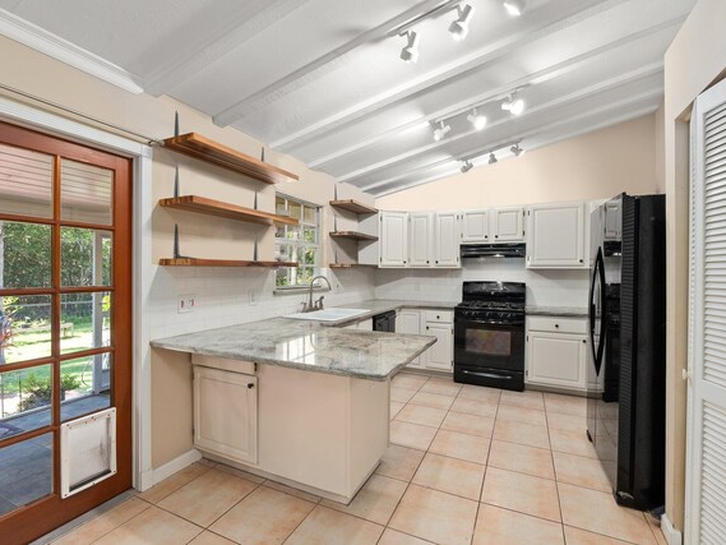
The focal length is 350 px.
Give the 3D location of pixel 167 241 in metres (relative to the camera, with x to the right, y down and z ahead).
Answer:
(-1.28, -0.20, 2.25)

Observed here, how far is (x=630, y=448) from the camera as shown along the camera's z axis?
2.02 meters

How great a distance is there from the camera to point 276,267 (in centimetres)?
313

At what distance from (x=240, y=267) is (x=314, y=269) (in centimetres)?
121

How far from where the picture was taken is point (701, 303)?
1516mm

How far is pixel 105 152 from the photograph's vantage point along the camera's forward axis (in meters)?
1.97

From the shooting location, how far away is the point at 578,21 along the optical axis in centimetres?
205

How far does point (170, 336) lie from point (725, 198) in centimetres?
290

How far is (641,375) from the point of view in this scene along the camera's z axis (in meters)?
1.98

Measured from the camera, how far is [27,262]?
1645mm

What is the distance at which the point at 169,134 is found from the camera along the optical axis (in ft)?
7.27

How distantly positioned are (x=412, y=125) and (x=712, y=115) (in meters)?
2.02

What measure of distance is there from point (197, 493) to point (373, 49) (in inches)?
114

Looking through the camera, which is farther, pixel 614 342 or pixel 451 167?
pixel 451 167

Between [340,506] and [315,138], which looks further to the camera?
[315,138]

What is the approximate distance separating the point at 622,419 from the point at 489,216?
2761 mm

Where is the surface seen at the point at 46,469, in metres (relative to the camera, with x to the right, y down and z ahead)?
(-1.64, 1.02, 1.77)

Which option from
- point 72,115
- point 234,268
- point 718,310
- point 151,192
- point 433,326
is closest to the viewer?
point 718,310

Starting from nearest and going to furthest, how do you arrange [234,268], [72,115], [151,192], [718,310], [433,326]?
[718,310]
[72,115]
[151,192]
[234,268]
[433,326]

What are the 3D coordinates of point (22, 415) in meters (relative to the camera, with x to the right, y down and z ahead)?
(-1.67, 0.70, 1.66)

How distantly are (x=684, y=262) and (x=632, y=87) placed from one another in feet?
7.90

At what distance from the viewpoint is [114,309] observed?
203cm

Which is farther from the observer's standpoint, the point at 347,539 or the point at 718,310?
the point at 347,539
